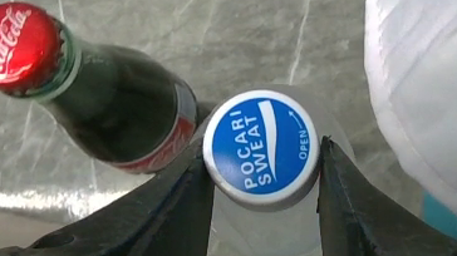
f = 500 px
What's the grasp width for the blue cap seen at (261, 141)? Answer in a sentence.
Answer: The blue cap seen at (261, 141) measures 3 cm across.
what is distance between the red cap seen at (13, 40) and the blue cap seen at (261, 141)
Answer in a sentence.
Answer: Measured point to point, the red cap seen at (13, 40) and the blue cap seen at (261, 141) are 8 cm apart.
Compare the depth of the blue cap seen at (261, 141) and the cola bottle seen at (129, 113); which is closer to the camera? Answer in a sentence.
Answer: Comparing the blue cap seen at (261, 141) with the cola bottle seen at (129, 113), the nearer to the camera is the blue cap.
